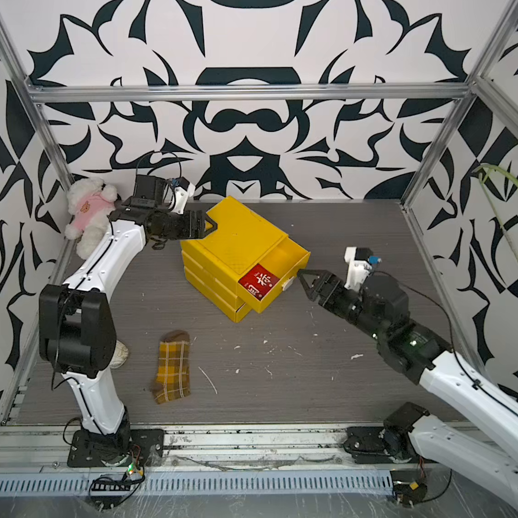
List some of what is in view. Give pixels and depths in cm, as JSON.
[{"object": "aluminium frame", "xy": [475, 91], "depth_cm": 90.5}, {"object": "white teddy bear pink shirt", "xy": [90, 201], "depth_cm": 109.3}, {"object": "green plastic hoop", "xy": [492, 168], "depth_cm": 84.7}, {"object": "yellow plaid sock", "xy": [173, 382], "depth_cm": 83.2}]
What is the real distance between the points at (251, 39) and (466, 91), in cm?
59.7
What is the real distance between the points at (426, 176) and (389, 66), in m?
0.428
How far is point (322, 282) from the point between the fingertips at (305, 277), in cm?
9.6
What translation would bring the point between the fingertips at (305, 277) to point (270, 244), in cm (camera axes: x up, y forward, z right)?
7.1, 7.2, -6.9
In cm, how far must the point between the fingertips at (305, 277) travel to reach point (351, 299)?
13.1
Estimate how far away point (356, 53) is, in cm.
88.3
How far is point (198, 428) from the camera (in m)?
0.786
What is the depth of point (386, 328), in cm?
57.2
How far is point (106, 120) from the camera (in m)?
1.022
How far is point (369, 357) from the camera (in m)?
0.882
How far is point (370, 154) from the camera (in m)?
1.128
